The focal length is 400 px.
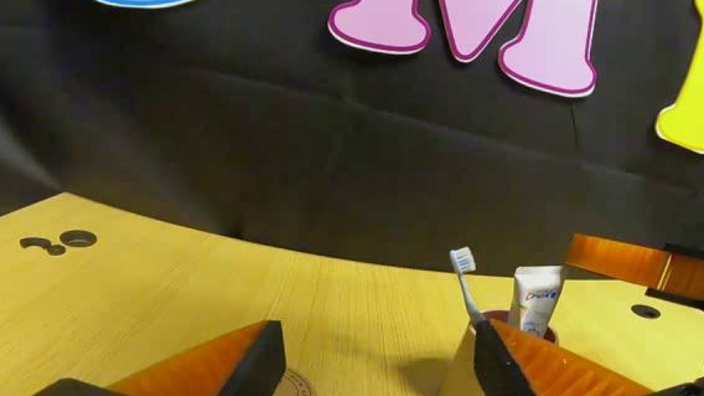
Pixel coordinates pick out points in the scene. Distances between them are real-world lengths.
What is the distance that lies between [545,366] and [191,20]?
18.99 inches

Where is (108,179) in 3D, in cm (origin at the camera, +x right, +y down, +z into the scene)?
(-35.9, -2.1, 50.6)

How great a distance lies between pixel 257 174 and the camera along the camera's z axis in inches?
19.80

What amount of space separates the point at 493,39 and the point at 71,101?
0.572m

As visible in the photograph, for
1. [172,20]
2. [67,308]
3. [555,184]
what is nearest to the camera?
[67,308]

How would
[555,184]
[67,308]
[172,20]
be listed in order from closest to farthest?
[67,308] < [172,20] < [555,184]

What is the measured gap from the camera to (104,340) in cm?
28.5

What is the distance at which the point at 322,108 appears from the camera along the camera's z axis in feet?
1.506

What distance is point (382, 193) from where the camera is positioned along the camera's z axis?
51.3 cm

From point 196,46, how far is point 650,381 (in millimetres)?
691

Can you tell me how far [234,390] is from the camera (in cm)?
10.1

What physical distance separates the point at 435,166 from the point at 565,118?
0.634 ft

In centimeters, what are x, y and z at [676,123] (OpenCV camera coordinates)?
(50.4, -11.8, 45.9)

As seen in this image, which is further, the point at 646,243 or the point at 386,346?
the point at 646,243

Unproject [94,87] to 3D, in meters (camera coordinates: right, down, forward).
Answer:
(-0.350, -0.154, 0.434)

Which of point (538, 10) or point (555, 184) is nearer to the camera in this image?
point (538, 10)

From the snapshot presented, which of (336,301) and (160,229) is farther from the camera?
(160,229)

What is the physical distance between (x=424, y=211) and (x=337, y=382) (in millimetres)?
288

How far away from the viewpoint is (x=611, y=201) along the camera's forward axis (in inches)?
20.28

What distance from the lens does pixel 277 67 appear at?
1.417ft

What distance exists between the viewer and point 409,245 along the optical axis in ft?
1.802

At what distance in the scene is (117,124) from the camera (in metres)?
0.464

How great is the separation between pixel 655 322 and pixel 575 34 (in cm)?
49.2
